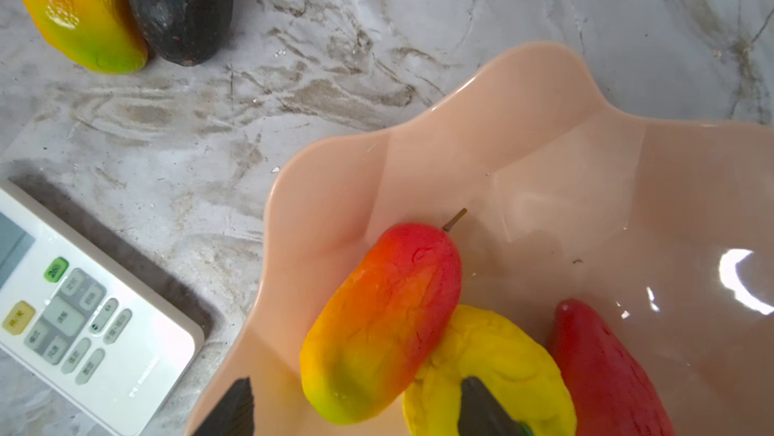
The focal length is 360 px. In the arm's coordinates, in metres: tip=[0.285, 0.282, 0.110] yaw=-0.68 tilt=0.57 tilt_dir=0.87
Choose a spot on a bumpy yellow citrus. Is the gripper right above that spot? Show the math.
Bumpy yellow citrus: pixel (503, 362)
Spot straight below the gripper: (353, 354)
Error right in the picture ~ 0.058 m
Error up in the picture ~ -0.008 m
Picture right, in the arm's axes = (cos(yaw), sin(yaw)) = (cos(-0.68), sin(-0.68)) = (0.778, -0.629)
Picture up, in the arm's axes = (-sin(yaw), cos(yaw)) = (0.629, 0.778)
Move = error right * picture right + error up * picture up = 0.058 * (0.778, -0.629) + (-0.008) * (0.629, 0.778) = (0.040, -0.043) m
New position = tip + move = (0.285, 0.282) + (0.040, -0.043) = (0.325, 0.239) m
Length of the move = sqrt(0.040**2 + (-0.043)**2) = 0.059 m
Lined up (within 0.02 m)? 0.059 >= 0.02, so no
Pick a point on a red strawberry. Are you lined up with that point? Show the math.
Red strawberry: pixel (612, 402)
Spot straight below the gripper: (353, 354)
Error right in the picture ~ 0.101 m
Error up in the picture ~ -0.024 m
Picture right, in the arm's axes = (cos(yaw), sin(yaw)) = (cos(-0.68), sin(-0.68)) = (0.778, -0.629)
Picture up, in the arm's axes = (-sin(yaw), cos(yaw)) = (0.629, 0.778)
Move = error right * picture right + error up * picture up = 0.101 * (0.778, -0.629) + (-0.024) * (0.629, 0.778) = (0.063, -0.082) m
New position = tip + move = (0.285, 0.282) + (0.063, -0.082) = (0.348, 0.200) m
Length of the move = sqrt(0.063**2 + (-0.082)**2) = 0.103 m
Lined up (within 0.02 m)? 0.103 >= 0.02, so no
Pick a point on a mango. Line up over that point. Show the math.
Mango: pixel (380, 330)
Spot straight below the gripper: (353, 354)
Error right in the picture ~ 0.009 m
Error up in the picture ~ 0.008 m
Picture right, in the arm's axes = (cos(yaw), sin(yaw)) = (cos(-0.68), sin(-0.68)) = (0.778, -0.629)
Picture up, in the arm's axes = (-sin(yaw), cos(yaw)) = (0.629, 0.778)
Move = error right * picture right + error up * picture up = 0.009 * (0.778, -0.629) + 0.008 * (0.629, 0.778) = (0.012, 0.001) m
New position = tip + move = (0.285, 0.282) + (0.012, 0.001) = (0.297, 0.283) m
Length of the move = sqrt(0.012**2 + 0.001**2) = 0.012 m
Already lined up (within 0.02 m)? 0.012 < 0.02, so yes
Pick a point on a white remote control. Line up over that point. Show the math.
White remote control: pixel (56, 308)
Spot straight below the gripper: (353, 354)
Error right in the picture ~ -0.136 m
Error up in the picture ~ 0.007 m
Picture right, in the arm's axes = (cos(yaw), sin(yaw)) = (cos(-0.68), sin(-0.68)) = (0.778, -0.629)
Picture up, in the arm's axes = (-sin(yaw), cos(yaw)) = (0.629, 0.778)
Move = error right * picture right + error up * picture up = -0.136 * (0.778, -0.629) + 0.007 * (0.629, 0.778) = (-0.101, 0.091) m
New position = tip + move = (0.285, 0.282) + (-0.101, 0.091) = (0.184, 0.373) m
Length of the move = sqrt((-0.101)**2 + 0.091**2) = 0.136 m
Already lined up (within 0.02 m)? 0.136 >= 0.02, so no
